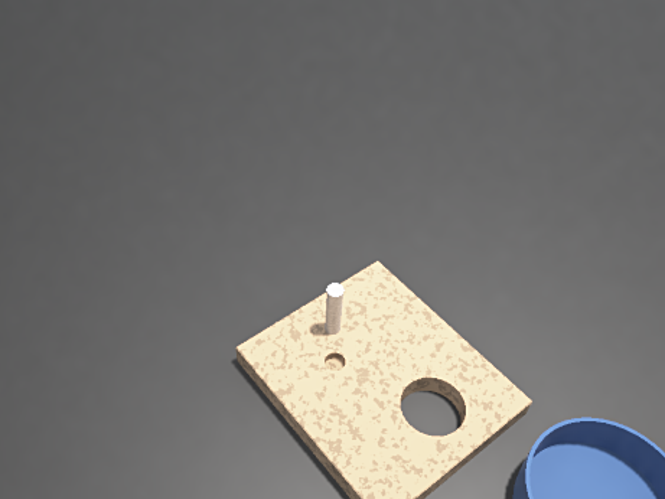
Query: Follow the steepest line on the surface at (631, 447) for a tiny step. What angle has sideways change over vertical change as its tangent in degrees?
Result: 1
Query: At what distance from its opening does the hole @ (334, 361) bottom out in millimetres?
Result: 5
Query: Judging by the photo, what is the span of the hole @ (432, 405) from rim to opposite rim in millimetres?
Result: 26
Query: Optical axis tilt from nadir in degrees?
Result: 42
